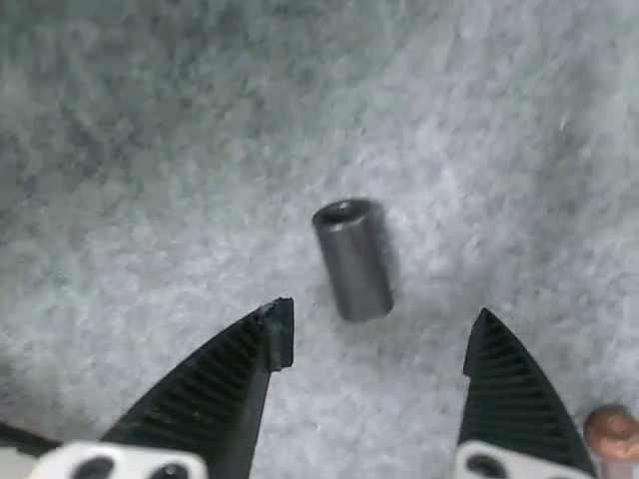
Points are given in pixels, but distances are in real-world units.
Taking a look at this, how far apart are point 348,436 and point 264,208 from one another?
10.2cm

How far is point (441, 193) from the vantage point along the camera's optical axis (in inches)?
5.24

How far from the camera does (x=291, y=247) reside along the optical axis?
14.3cm

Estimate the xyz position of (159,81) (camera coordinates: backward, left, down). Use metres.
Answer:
(-0.121, 0.046, -0.043)

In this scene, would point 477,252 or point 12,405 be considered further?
point 12,405

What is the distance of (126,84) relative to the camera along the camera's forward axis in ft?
0.40

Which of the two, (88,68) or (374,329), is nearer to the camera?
(88,68)

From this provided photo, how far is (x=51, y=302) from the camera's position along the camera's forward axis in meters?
0.15

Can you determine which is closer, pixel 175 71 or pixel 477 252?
pixel 175 71

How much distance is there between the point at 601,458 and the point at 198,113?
0.19 m

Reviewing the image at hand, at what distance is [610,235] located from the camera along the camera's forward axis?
13.8cm

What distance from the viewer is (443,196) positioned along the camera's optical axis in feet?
0.44

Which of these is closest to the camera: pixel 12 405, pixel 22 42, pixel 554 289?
pixel 22 42

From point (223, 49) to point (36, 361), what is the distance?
134 mm

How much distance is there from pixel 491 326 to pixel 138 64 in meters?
0.11

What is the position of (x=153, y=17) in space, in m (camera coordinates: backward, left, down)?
(-0.114, 0.044, -0.056)

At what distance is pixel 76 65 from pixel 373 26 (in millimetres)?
79

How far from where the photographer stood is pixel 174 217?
139 mm

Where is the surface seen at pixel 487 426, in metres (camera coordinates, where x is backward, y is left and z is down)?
(-0.083, -0.029, 0.034)

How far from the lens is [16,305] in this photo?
155 mm

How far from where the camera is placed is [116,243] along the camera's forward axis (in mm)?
144

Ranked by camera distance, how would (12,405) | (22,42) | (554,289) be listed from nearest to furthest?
1. (22,42)
2. (554,289)
3. (12,405)

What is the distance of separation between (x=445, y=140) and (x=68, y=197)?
11.3 centimetres
